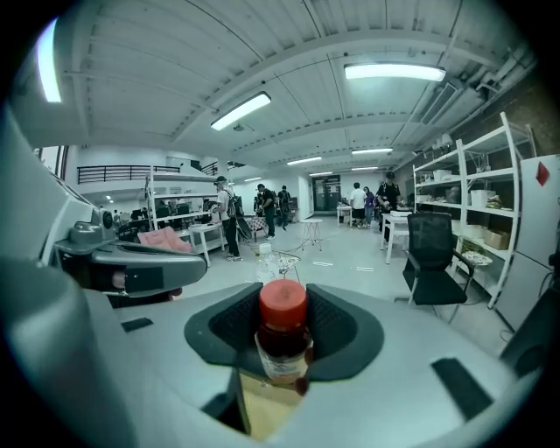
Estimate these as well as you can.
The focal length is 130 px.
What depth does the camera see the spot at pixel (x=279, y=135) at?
3.09 m.
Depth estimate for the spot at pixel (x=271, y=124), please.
2.60 m.
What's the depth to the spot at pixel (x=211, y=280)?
1.83 m.
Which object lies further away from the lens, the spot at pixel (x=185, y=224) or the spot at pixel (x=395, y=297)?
The spot at pixel (x=185, y=224).
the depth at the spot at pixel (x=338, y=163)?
5.17 m.
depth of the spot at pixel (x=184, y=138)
2.51 m.
